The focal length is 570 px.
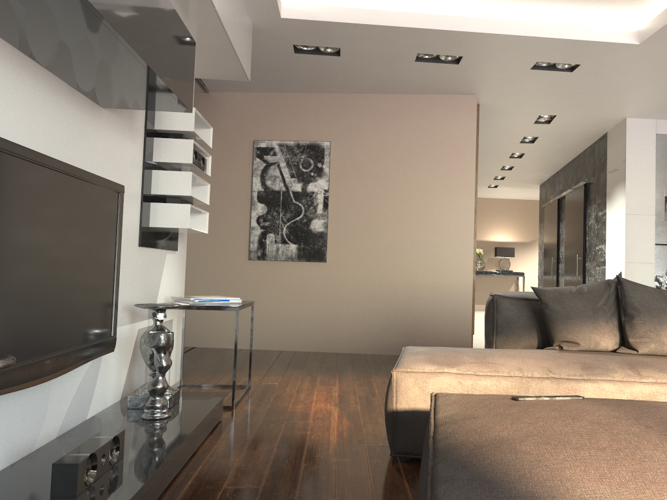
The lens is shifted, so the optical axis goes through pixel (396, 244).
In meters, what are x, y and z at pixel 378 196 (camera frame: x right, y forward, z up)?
(-0.18, 5.49, 0.46)

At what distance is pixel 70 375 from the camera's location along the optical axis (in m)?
2.29

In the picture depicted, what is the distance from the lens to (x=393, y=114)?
5.52 meters

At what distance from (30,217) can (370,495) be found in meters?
1.41

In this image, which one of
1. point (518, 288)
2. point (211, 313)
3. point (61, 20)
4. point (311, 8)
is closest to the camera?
point (61, 20)

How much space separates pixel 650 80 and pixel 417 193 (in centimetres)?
226

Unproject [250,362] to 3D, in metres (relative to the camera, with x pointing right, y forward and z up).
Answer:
(-0.96, 3.75, -0.78)

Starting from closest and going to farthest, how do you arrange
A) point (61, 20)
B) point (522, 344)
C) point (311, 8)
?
point (61, 20), point (522, 344), point (311, 8)

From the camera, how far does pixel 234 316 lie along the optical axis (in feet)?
18.1

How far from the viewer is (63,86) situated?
7.06ft

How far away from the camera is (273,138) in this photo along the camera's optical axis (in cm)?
559

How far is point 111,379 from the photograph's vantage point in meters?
2.71

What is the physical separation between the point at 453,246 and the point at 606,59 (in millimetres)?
2064

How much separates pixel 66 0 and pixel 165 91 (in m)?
0.75

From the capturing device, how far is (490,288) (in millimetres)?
12670

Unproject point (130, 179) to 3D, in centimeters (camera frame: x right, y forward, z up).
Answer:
(-133, 287, 33)

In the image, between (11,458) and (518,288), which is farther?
(518,288)

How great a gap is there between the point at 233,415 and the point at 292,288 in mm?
2534

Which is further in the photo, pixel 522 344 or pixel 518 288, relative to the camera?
pixel 518 288

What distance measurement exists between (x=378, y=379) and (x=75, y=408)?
7.14 feet

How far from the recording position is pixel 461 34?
4.12m

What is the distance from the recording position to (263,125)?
560 centimetres
